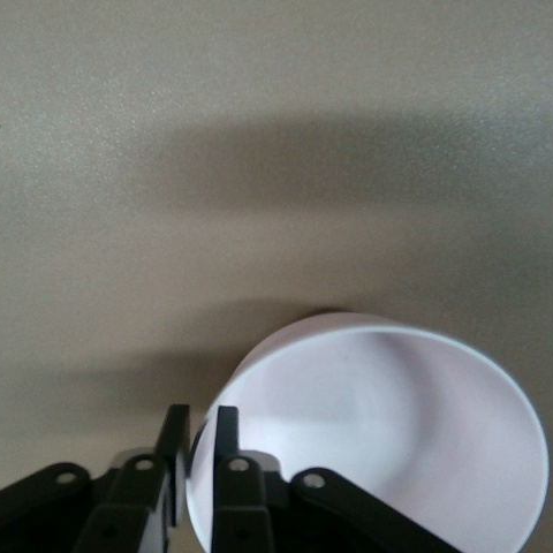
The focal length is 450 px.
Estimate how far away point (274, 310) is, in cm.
17.4
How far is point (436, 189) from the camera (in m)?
0.161
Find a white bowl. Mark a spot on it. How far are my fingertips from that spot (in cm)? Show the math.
Where the fingertips would meet: at (202, 450), depth ~ 16.4 cm
White bowl: at (377, 400), depth ~ 18.3 cm
Ahead = object depth - fingertip depth = 18.3 - 16.4 = 1.9 cm
Right of the fingertips ~ 7.1 cm
Down from the fingertips ~ -1.3 cm
Straight-line distance = sqrt(ahead**2 + right**2 + down**2) = sqrt(1.9**2 + 7.1**2 + (-1.3)**2) = 7.5 cm
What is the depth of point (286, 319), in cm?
17.5
